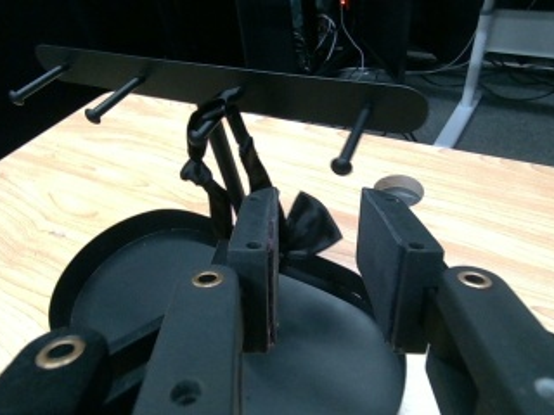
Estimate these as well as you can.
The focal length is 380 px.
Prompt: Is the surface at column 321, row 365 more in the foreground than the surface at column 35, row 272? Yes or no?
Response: Yes

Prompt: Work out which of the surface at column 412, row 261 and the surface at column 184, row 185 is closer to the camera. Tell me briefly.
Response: The surface at column 412, row 261, I think.

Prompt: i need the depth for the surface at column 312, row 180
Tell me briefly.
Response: About 41.1 cm from the camera.

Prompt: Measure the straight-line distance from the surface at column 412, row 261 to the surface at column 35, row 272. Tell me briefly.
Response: Around 41.5 cm, point to point.

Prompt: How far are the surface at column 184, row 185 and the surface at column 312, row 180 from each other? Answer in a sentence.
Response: That's roughly 15.1 cm.

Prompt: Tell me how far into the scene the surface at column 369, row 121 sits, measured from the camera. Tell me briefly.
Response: Approximately 17.1 cm.

